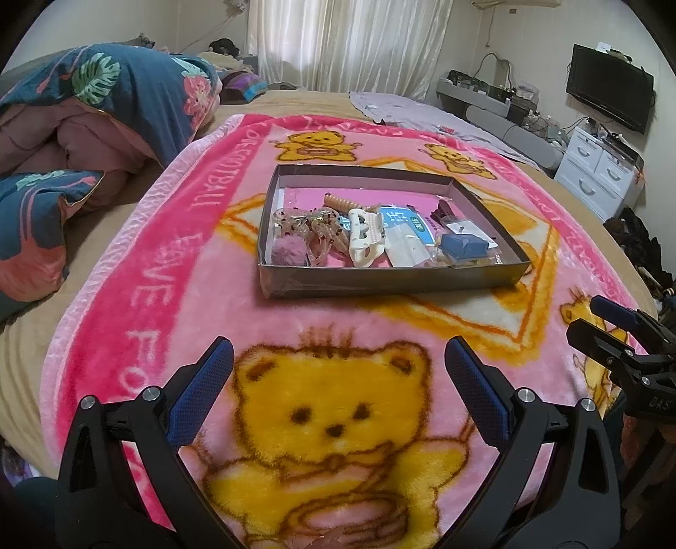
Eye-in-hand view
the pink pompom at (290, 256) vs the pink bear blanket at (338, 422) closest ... The pink bear blanket
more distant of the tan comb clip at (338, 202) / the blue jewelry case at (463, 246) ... The tan comb clip
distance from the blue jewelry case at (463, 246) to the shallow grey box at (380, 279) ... 8.2 centimeters
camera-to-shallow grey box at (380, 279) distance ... 22.4 centimeters
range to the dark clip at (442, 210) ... 34.2 centimeters
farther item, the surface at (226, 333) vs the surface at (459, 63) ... The surface at (459, 63)
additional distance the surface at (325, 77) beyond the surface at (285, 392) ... 197.1 centimeters
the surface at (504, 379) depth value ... 7.2 centimeters
